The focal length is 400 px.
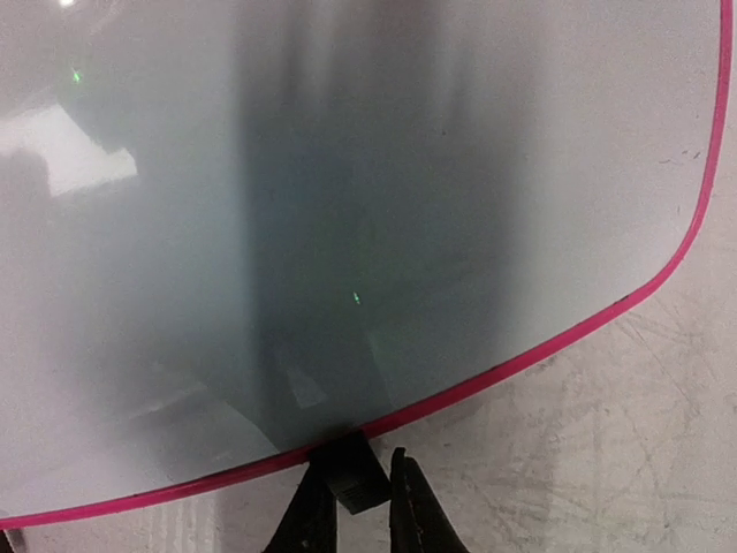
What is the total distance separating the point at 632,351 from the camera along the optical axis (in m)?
0.116

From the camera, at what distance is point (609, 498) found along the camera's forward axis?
0.333 ft

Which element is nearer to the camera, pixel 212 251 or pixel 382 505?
pixel 212 251

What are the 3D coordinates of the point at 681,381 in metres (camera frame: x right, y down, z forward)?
(0.120, 0.039, 0.112)

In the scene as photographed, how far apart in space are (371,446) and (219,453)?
45 mm

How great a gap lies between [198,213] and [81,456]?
0.095 m

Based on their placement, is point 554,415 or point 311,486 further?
point 554,415

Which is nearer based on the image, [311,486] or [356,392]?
[311,486]

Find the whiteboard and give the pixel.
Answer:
(346, 209)

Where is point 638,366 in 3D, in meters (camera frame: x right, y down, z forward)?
(0.098, 0.032, 0.114)

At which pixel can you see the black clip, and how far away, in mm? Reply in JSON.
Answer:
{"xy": [351, 480], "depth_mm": 99}

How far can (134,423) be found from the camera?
0.096 meters

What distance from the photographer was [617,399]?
11.1 centimetres

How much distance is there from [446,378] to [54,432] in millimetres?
124

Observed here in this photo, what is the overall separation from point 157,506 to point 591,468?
143 mm

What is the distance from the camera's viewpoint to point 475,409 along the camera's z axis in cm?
11.3

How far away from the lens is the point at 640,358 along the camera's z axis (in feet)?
0.377

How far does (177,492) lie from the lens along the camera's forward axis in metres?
0.106

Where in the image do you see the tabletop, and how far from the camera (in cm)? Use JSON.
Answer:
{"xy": [598, 461], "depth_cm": 10.5}

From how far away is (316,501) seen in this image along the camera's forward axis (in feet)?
0.234
